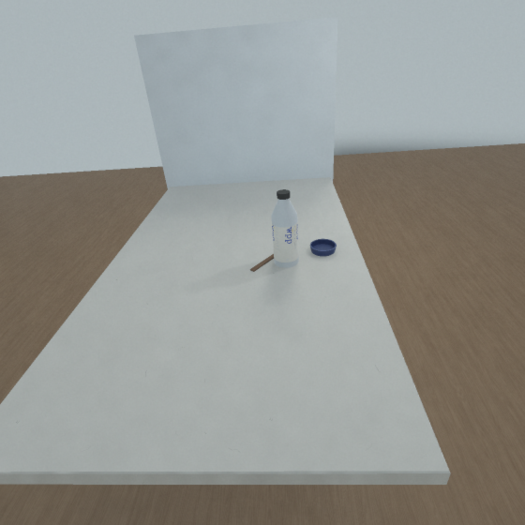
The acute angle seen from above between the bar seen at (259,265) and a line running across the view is 50 deg.
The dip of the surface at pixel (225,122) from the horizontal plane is 90 deg.
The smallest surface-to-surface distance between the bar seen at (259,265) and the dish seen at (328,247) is 8 cm.
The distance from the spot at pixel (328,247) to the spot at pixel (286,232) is 16 cm.
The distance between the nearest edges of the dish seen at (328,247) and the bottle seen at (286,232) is 4 cm.
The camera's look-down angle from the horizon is 31 deg.
